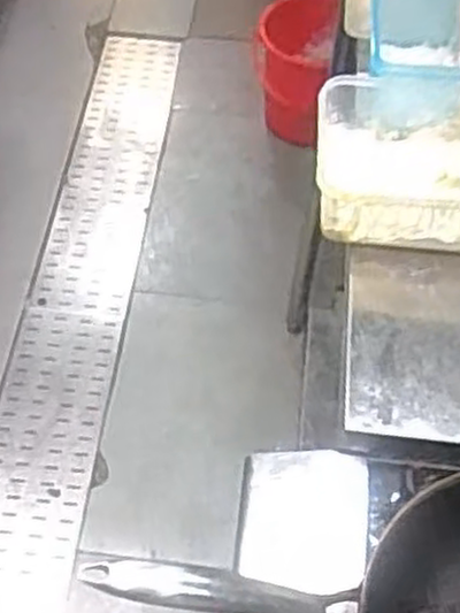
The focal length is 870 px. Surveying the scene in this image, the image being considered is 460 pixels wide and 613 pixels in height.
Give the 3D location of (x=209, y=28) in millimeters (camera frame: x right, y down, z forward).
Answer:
(-59, -763, 2465)

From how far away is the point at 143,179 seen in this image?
2105 millimetres

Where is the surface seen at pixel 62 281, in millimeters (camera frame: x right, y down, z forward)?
(-365, -53, 1886)

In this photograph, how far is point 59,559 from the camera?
1498mm

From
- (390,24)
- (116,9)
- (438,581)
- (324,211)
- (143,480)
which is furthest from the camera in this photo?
(116,9)

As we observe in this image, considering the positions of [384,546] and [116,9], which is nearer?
[384,546]

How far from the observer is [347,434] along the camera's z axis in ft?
2.410

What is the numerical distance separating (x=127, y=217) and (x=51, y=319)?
347 millimetres

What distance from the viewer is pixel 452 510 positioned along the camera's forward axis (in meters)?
0.698

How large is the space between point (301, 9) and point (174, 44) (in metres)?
0.481

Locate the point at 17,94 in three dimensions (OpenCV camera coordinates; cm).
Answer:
(-53.9, -53.1, 222.4)

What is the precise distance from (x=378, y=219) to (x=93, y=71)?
1703 millimetres

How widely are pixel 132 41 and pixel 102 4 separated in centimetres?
25.5

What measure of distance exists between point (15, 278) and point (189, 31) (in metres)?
0.995

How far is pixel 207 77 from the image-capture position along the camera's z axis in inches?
92.54

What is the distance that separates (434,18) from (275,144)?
3.774 feet

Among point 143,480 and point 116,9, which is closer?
point 143,480

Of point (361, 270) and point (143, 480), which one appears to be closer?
point (361, 270)

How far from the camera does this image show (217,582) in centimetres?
57.4

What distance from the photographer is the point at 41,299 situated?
1841 mm

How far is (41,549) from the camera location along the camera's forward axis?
1.504m

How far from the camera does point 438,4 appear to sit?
991mm

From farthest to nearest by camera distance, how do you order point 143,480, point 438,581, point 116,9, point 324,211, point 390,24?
point 116,9, point 143,480, point 390,24, point 324,211, point 438,581
